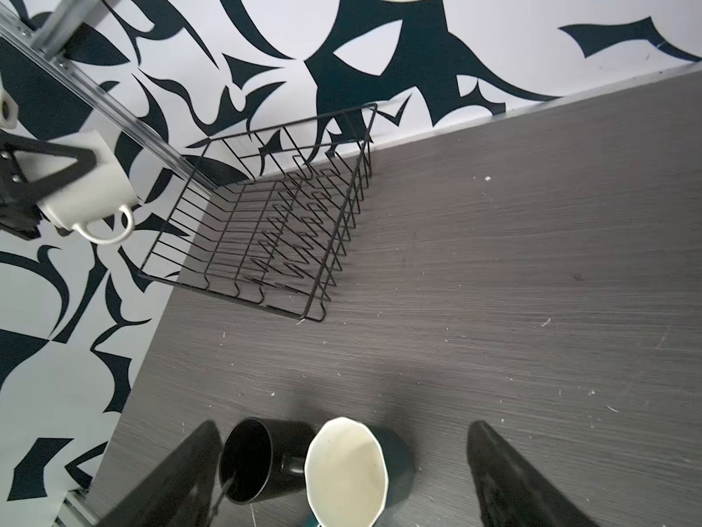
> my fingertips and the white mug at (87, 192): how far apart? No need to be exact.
The white mug at (87, 192) is located 37 centimetres from the end effector's fingertips.
